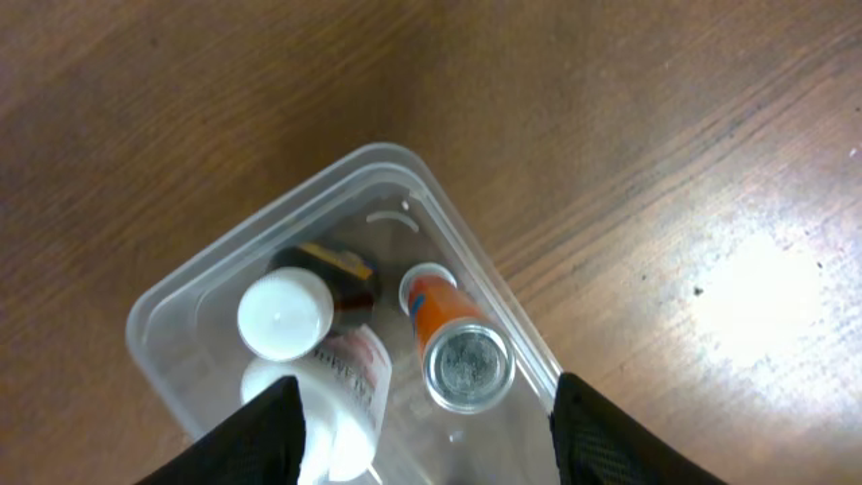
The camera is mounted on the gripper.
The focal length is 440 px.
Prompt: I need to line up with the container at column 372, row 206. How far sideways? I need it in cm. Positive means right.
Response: -3.6

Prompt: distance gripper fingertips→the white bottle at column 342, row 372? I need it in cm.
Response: 9.3

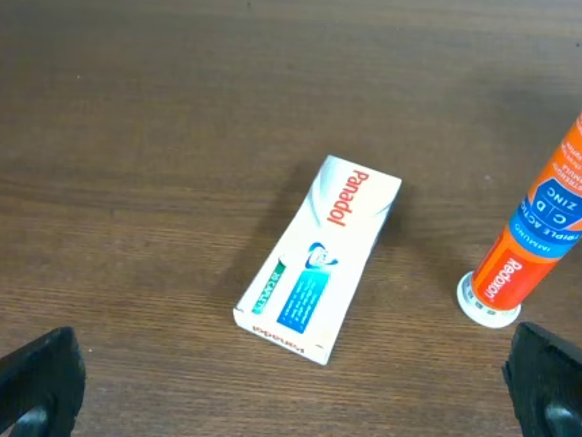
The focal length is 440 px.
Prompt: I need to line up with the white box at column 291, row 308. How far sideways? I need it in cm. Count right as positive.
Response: -0.4

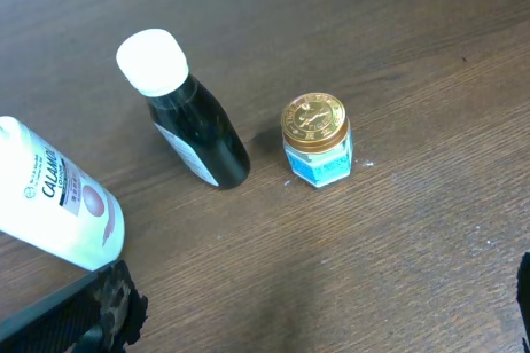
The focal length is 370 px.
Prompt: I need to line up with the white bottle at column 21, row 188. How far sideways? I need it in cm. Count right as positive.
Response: -13.4

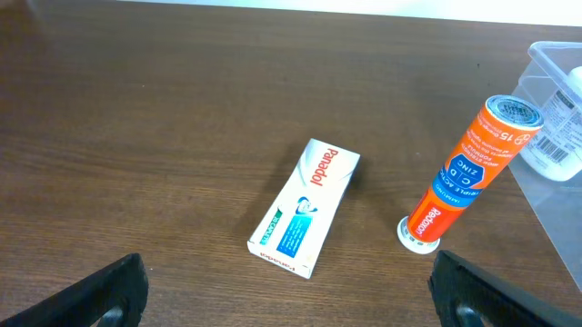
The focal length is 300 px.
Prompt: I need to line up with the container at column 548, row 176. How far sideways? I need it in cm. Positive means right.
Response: +22.8

